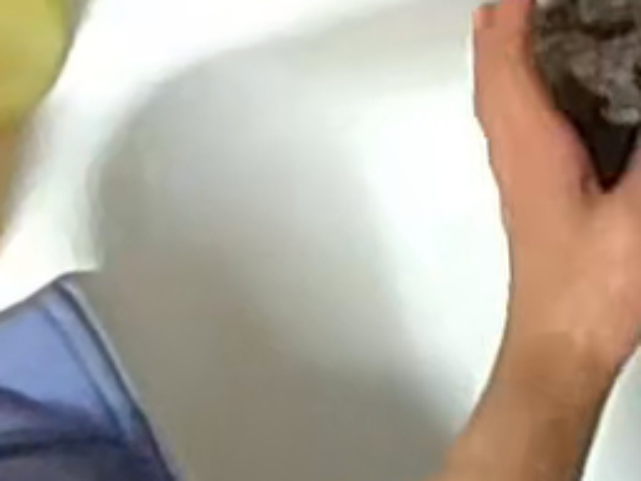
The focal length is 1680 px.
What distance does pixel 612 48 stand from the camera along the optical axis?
59.1 cm

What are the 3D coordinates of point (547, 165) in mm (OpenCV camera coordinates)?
(78, -26, 574)

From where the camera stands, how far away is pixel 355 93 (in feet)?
2.372

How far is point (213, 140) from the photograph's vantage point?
69.2cm

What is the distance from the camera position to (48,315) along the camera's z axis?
0.625 metres

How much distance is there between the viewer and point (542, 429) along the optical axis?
1.712 ft

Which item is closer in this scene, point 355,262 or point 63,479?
point 63,479

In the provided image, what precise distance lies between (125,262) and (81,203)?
39mm

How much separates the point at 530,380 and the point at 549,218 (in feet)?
0.208

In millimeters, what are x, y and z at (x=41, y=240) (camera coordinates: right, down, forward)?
(-102, 0, 637)

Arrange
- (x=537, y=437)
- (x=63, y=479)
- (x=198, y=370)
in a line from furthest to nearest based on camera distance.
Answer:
1. (x=198, y=370)
2. (x=63, y=479)
3. (x=537, y=437)

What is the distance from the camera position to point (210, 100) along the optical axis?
0.690 m

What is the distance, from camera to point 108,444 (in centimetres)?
60.8

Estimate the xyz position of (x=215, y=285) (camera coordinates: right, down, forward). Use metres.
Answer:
(-0.042, 0.018, 0.693)

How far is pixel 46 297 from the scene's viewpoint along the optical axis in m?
0.628

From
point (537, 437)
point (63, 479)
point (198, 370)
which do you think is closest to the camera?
point (537, 437)

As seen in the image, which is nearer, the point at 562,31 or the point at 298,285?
the point at 562,31

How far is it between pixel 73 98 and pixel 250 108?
0.305ft

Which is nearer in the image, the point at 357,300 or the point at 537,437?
the point at 537,437

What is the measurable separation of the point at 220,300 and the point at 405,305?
0.285 ft

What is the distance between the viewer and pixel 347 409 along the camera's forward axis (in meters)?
0.716

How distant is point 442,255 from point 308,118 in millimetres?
86

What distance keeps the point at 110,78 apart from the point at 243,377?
0.141m
